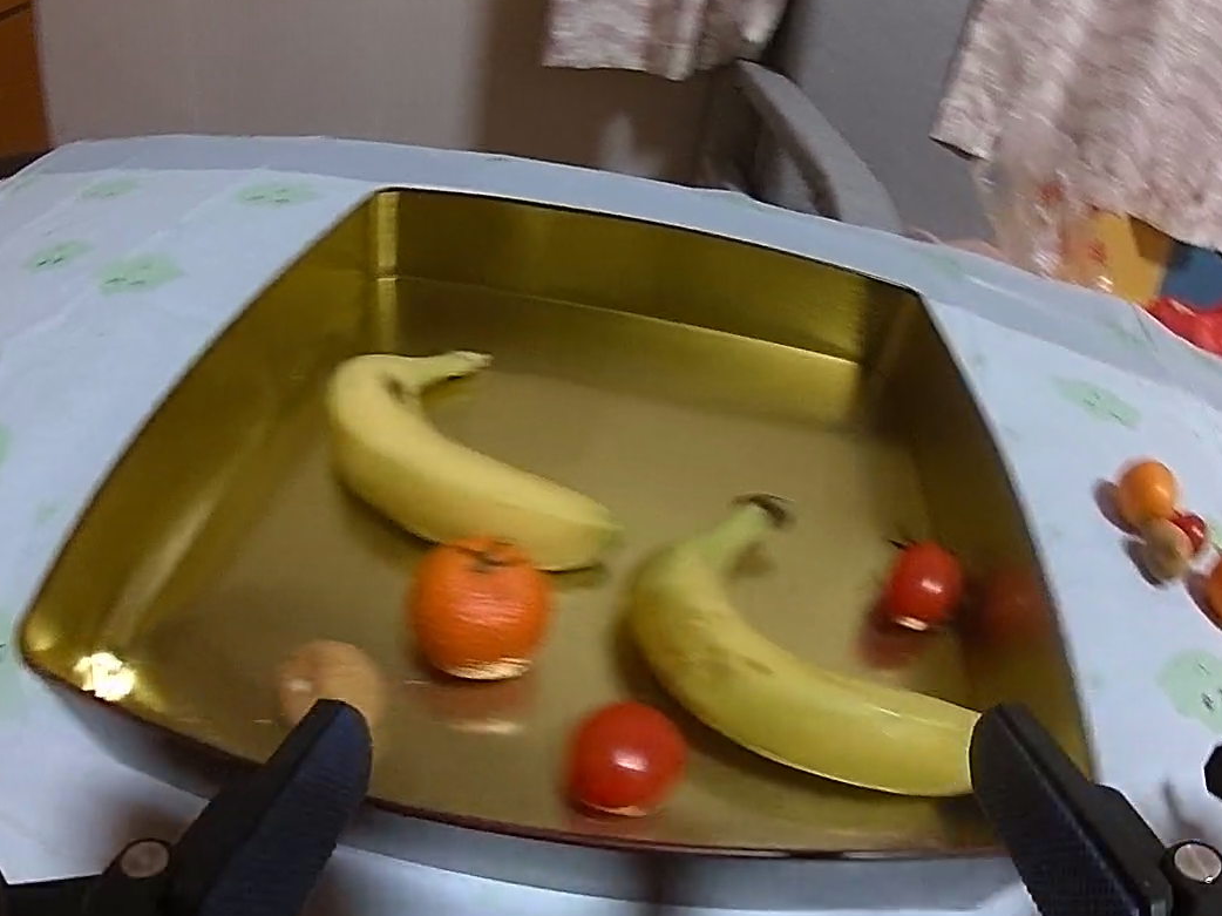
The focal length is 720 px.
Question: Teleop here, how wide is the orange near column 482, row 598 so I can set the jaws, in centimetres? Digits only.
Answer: 3.8

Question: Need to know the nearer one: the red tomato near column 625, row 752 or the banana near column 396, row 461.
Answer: red tomato

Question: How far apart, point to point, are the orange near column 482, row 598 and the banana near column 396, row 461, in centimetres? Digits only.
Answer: 6.1

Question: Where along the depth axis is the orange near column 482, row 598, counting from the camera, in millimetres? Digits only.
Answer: 179

